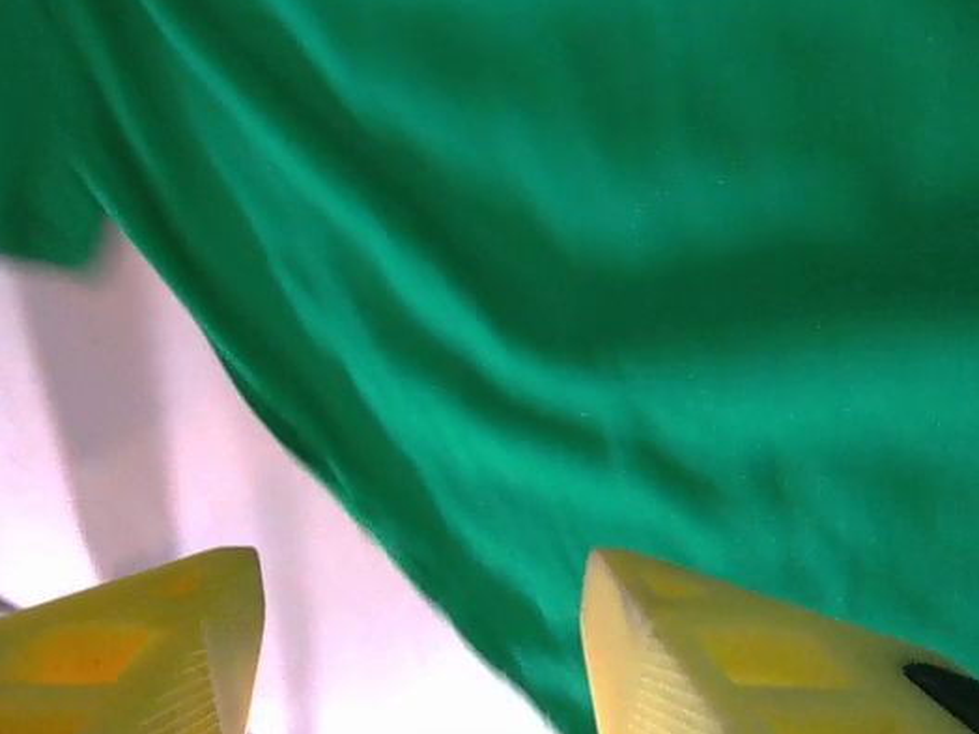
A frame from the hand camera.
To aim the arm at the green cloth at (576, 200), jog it 1.5 in right and 0.7 in up.
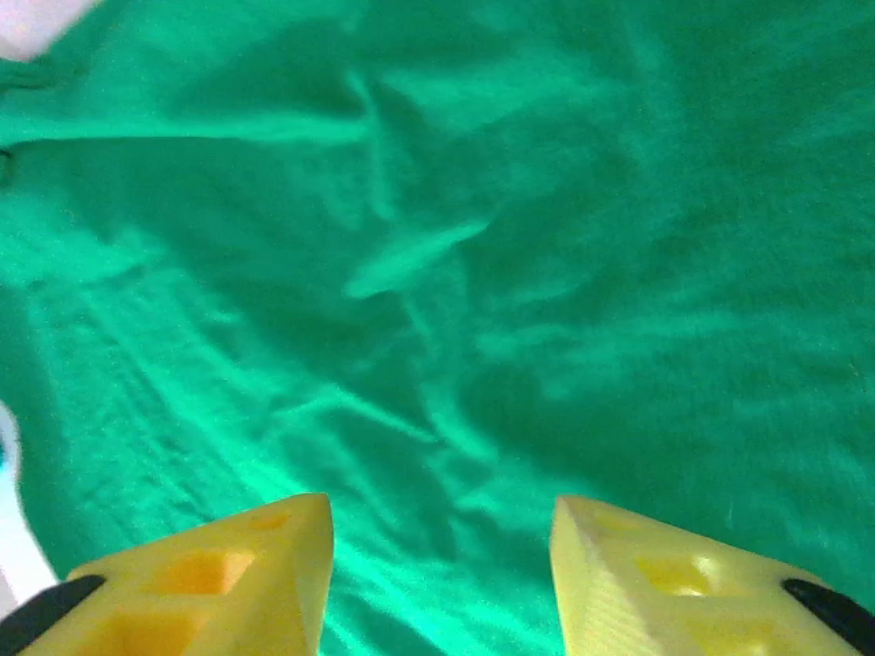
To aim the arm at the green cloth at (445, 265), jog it 0.0 in right and 0.8 in up.
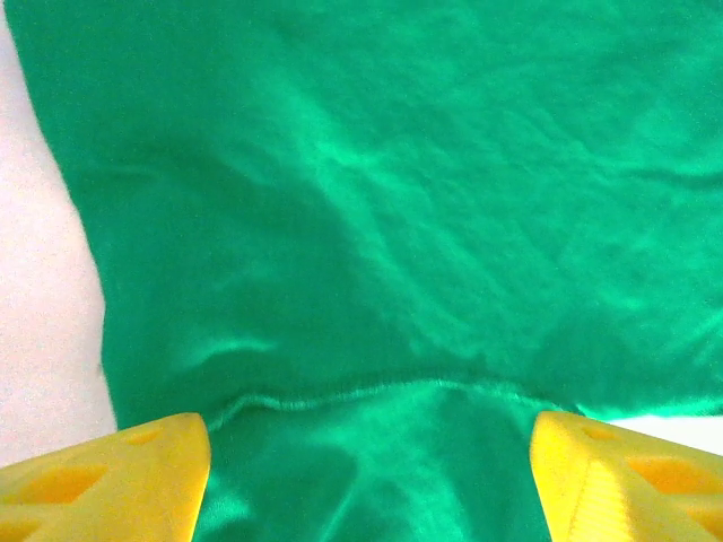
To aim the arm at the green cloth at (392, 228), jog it 0.4 in right and 0.4 in up.
